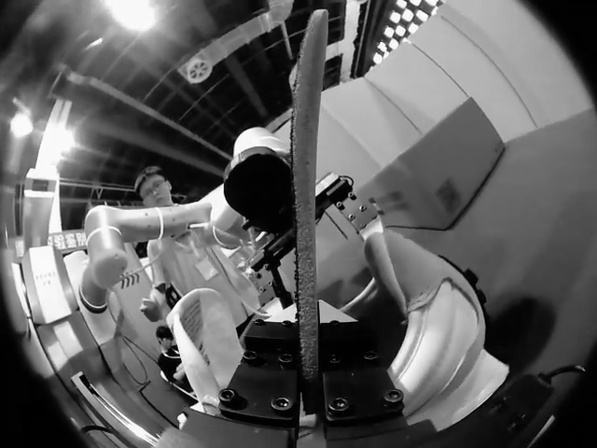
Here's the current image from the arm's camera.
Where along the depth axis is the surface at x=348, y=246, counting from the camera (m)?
0.71

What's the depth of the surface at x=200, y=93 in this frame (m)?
3.34

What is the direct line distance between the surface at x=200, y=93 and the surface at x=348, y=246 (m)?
5.13

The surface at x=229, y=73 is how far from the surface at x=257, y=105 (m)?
1.61

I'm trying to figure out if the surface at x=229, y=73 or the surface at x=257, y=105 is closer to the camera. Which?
surface at x=229, y=73

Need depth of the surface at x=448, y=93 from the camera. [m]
1.35

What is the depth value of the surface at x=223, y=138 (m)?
5.18

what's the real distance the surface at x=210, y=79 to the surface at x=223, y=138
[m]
2.16

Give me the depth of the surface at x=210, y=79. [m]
3.17

